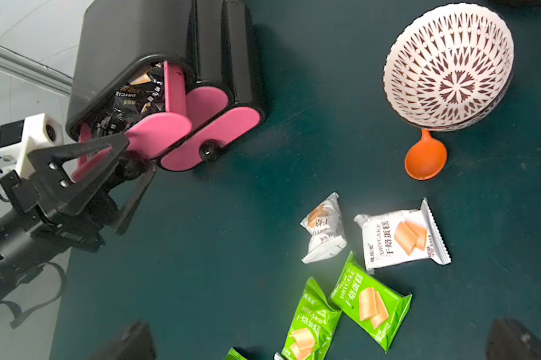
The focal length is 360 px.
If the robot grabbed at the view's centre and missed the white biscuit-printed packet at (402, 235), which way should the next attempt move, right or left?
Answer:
right
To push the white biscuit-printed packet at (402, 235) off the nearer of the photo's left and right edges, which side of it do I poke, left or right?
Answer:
left
